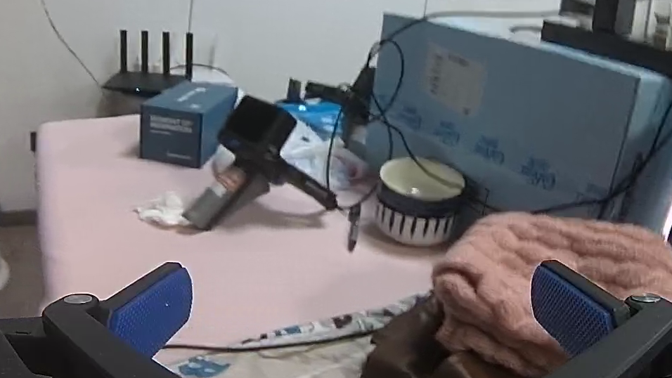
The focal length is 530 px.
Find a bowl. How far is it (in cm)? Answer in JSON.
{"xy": [422, 195], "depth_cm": 63.2}
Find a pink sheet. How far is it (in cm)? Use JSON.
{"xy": [277, 265], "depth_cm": 56.9}
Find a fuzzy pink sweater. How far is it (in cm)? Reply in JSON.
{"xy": [480, 281], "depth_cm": 35.7}
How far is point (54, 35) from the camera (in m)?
1.665
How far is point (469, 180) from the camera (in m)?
0.676
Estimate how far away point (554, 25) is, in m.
0.651
